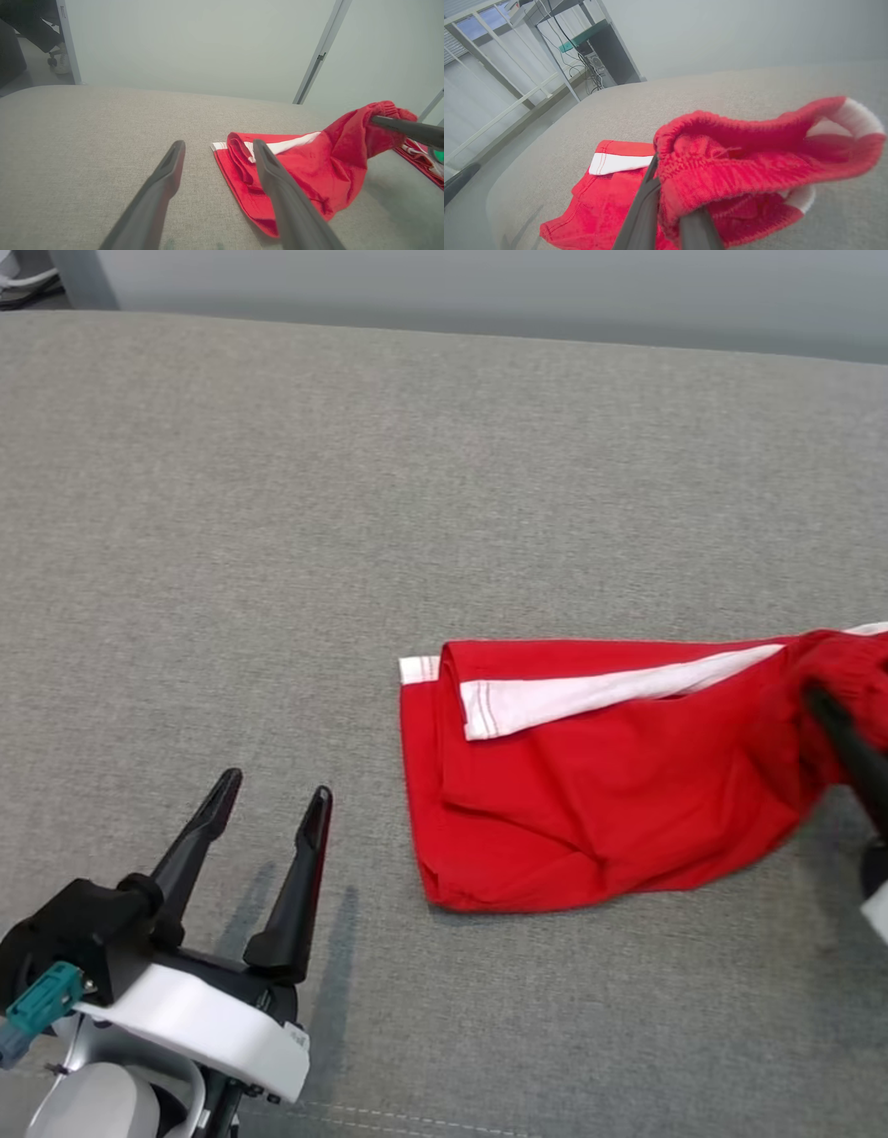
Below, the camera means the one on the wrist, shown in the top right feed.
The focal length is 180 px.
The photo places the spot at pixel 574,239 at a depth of 7.3 inches.
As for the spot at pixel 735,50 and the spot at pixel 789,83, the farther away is the spot at pixel 735,50.
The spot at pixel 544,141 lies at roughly 19.7 inches from the camera.
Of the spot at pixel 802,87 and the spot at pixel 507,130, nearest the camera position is the spot at pixel 802,87.
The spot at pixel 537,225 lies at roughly 10.1 inches from the camera.
